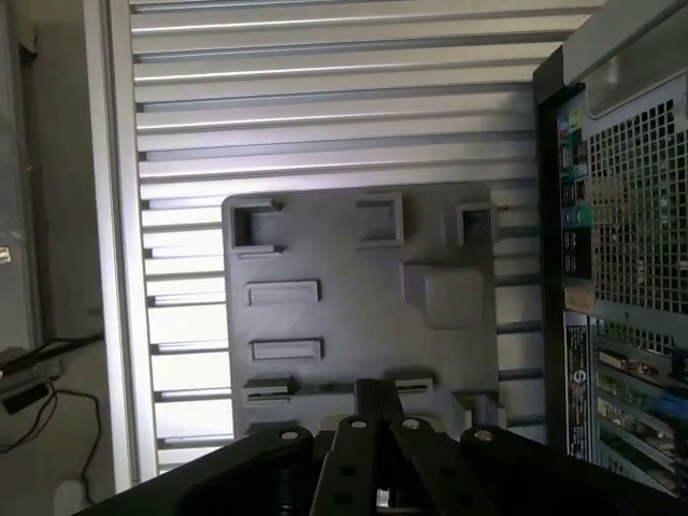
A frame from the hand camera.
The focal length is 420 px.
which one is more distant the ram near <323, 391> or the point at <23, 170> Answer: The point at <23, 170>.
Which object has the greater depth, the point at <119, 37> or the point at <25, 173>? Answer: The point at <25, 173>.
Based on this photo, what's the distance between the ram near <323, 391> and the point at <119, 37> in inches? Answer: 13.3 in.
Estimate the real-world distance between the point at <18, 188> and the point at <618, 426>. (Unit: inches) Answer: 51.9 in.
